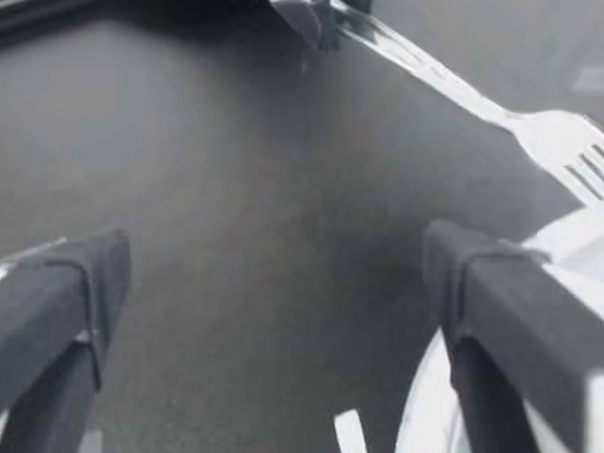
How much distance separates the camera from the spot at (130, 395)?

approx. 380 millimeters

Distance from camera to the spot at (233, 257): does it exceed 240 millimeters? Answer yes or no.

yes

Quick one: the spot at (73, 104) or the spot at (294, 310), which is farther out from the camera?

the spot at (73, 104)

What distance is there between the spot at (294, 310) and the spot at (399, 206)?

approx. 71 millimeters

In this picture, how far from the camera is the spot at (195, 160)?

approx. 476 millimeters

Depth reading at the spot at (399, 206)?

approx. 420 millimeters

What depth would a depth sensor at the camera report for the spot at (232, 147)?

approx. 477 millimeters

